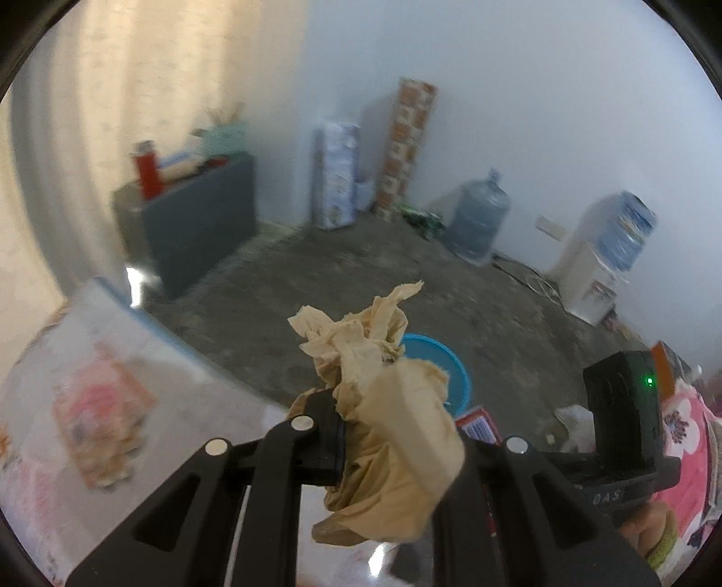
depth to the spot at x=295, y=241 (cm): 120.9
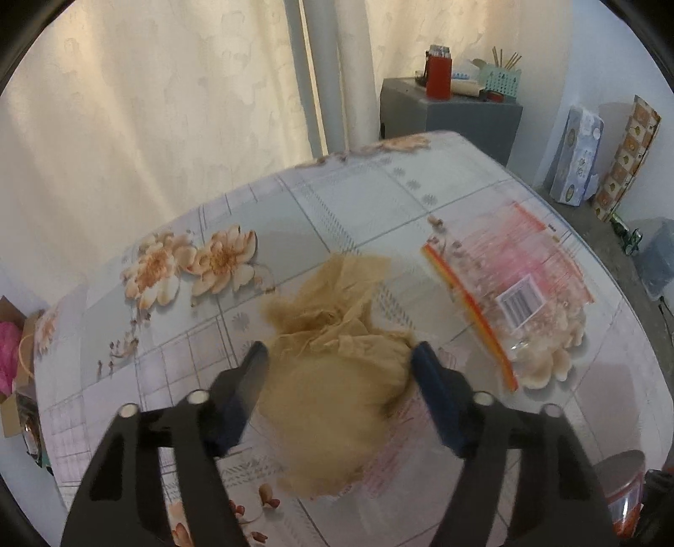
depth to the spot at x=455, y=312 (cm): 16.6
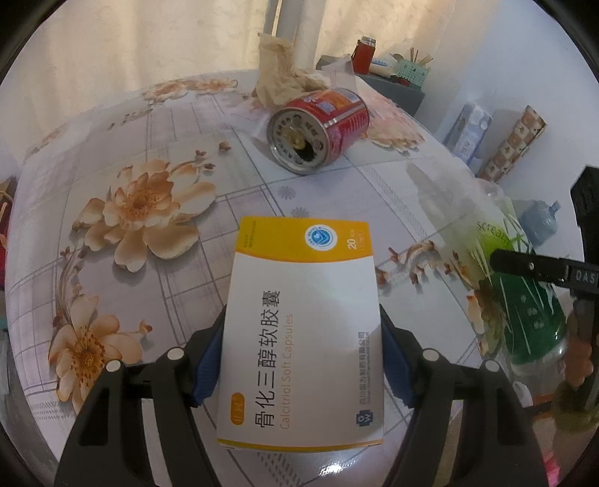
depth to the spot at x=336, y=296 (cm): 10.0
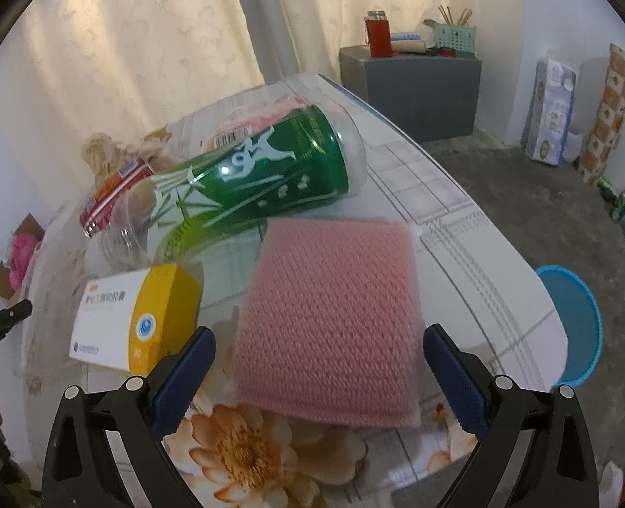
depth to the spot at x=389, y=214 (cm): 17.8
